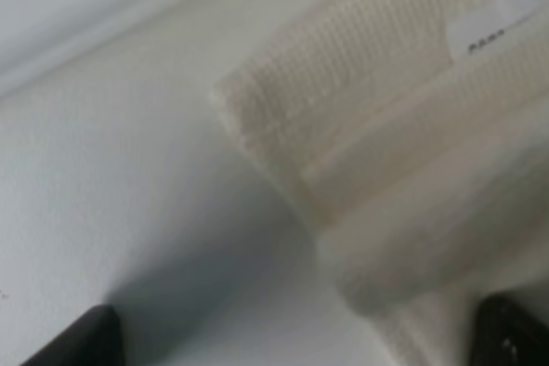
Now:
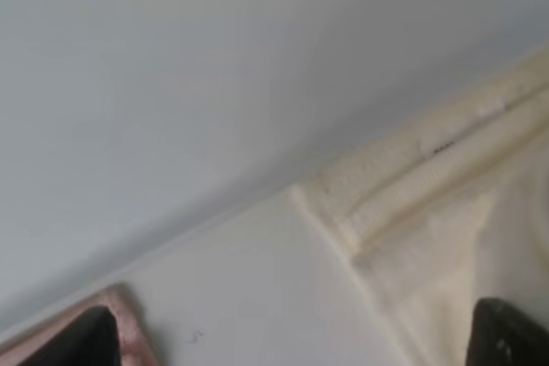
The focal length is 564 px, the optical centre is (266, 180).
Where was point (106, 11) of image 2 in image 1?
out of view
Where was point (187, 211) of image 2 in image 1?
out of view
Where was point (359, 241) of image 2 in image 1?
[255, 158]
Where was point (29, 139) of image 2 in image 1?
out of view
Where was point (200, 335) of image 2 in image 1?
[0, 298]
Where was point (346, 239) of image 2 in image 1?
[233, 154]
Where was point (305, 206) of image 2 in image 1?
[162, 96]
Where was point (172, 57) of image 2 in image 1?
out of view
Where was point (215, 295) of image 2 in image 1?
[19, 238]
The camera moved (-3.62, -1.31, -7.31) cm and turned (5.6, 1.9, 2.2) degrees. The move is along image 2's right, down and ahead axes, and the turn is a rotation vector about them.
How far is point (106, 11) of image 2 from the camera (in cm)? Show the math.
Same point in image 1: out of view, so can't triangulate
Depth by eye: about 16.6 cm
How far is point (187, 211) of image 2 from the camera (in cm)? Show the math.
Same point in image 1: out of view, so can't triangulate
Depth by eye: about 17.8 cm
